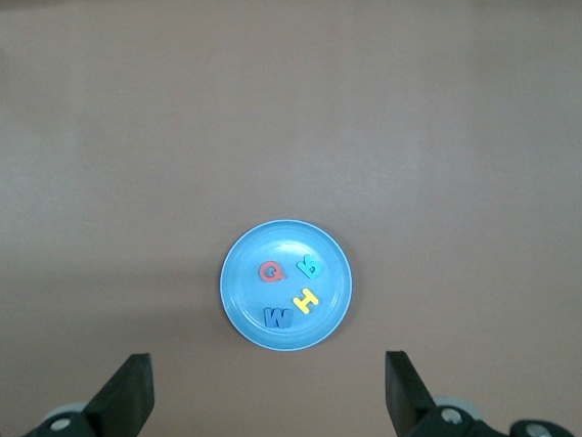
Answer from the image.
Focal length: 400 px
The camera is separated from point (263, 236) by 61.0 cm.
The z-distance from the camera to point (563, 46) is 61.5 cm.
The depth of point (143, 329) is 62.0 cm.
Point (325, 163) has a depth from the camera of 61.8 cm.
